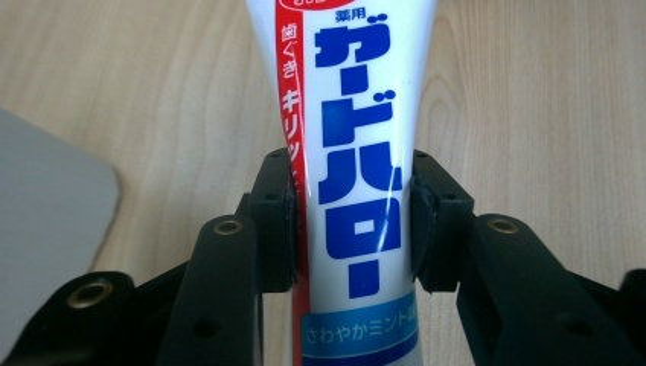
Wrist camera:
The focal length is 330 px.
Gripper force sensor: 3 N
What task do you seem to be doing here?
Grasping a tube of toothpaste.
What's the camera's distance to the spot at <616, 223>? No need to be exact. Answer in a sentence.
The camera sees the spot at <616, 223> at a depth of 15 centimeters.
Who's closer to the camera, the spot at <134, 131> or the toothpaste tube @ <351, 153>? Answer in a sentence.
Between the spot at <134, 131> and the toothpaste tube @ <351, 153>, the one more in the foreground is the toothpaste tube @ <351, 153>.
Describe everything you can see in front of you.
A white tube with red and blue markings and Japanese text stands out in the middle, between two black gripper fingers. Behind it is a light surface with a wood grain, and a plain grey object with a rounded corner is partly visible at the left.
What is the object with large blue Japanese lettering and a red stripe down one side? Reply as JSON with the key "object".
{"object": "toothpaste tube"}
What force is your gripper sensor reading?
My gripper force sensor reads 3 N.
